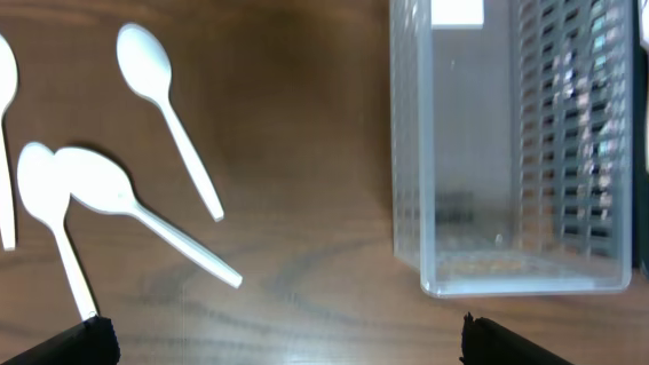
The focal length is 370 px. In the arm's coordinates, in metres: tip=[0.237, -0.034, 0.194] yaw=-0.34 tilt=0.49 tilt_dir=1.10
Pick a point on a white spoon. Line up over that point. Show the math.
White spoon: pixel (42, 188)
Where the gripper would land: (265, 255)
Error right in the picture ≈ -0.174 m
Error up in the picture ≈ 0.050 m
Picture right, in the arm's axes = (cos(yaw), sin(yaw)) = (cos(-0.34), sin(-0.34)) = (0.943, -0.333)
Picture up, in the arm's axes = (-sin(yaw), cos(yaw)) = (0.333, 0.943)
Move = error right × picture right + error up × picture up = -0.174 × (0.943, -0.333) + 0.050 × (0.333, 0.943) = (-0.147, 0.105) m
Goal = tip + move = (0.237, -0.034) + (-0.147, 0.105) = (0.090, 0.071) m
Distance to move = √((-0.147)² + 0.105²) = 0.181 m
Lined up before moving (within 0.02 m)? 0.181 ≥ 0.02, so no
